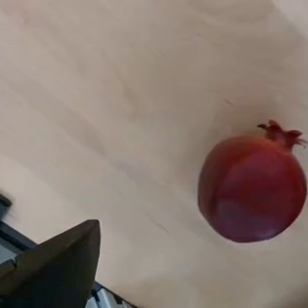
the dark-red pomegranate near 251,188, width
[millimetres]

approximately 43 mm

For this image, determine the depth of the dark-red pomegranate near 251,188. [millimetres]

approximately 123 mm

